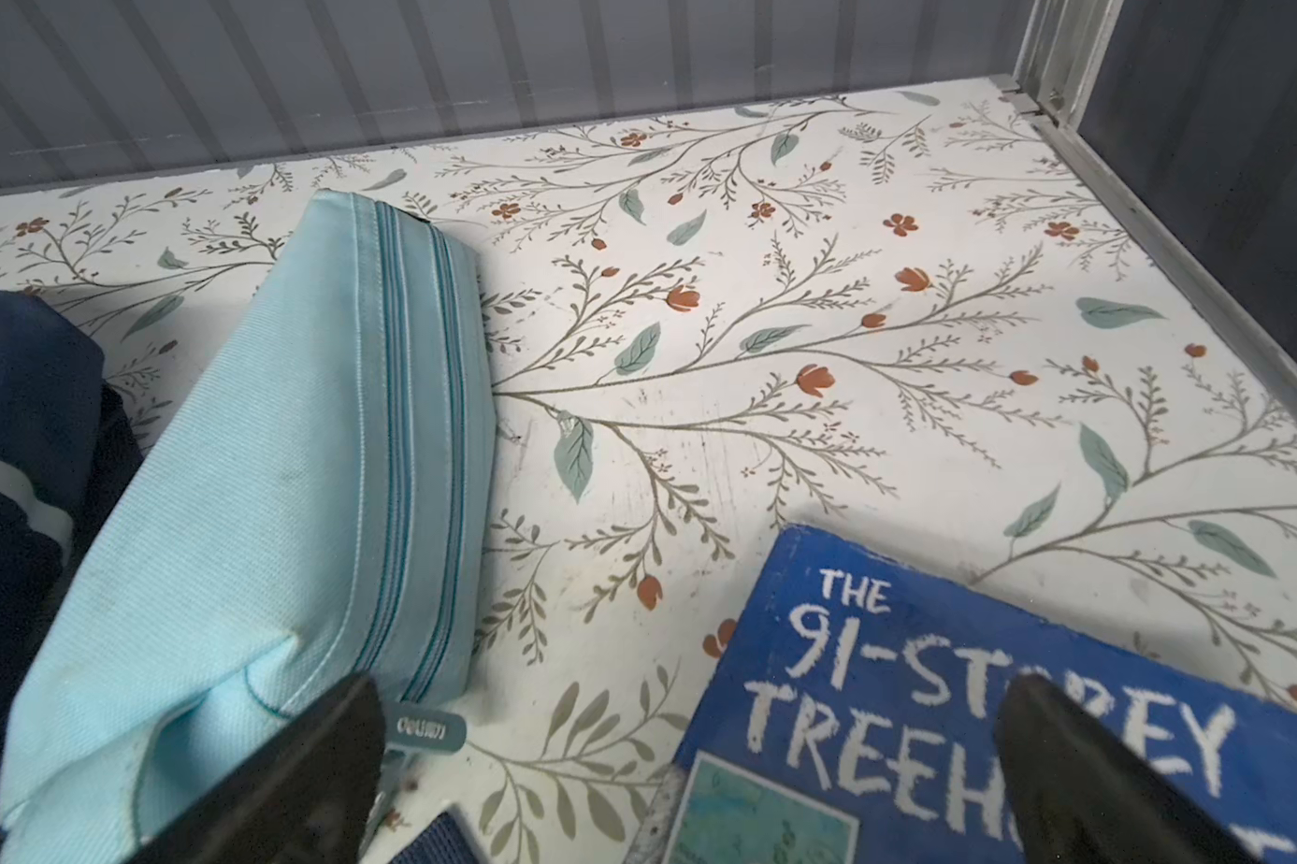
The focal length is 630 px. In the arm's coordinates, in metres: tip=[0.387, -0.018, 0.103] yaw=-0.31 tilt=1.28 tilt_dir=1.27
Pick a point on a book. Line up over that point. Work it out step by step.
Book: pixel (831, 810)
Spot straight below the gripper: (709, 823)
Offset right in the picture ≈ 0.027 m
Offset up in the picture ≈ 0.001 m
Picture right, in the arm's axes = (cos(yaw), sin(yaw)) = (cos(-0.31), sin(-0.31)) = (0.952, -0.305)
Picture up, in the arm's axes = (-sin(yaw), cos(yaw)) = (0.305, 0.952)
Move = offset right × picture right + offset up × picture up = 0.027 × (0.952, -0.305) + 0.001 × (0.305, 0.952) = (0.026, -0.007) m
New position = tip + move = (0.387, -0.018) + (0.026, -0.007) = (0.413, -0.025) m
Length of the move = √(0.026² + (-0.007)²) = 0.027 m
Lined up before moving (within 0.02 m)? 0.027 ≥ 0.02, so no
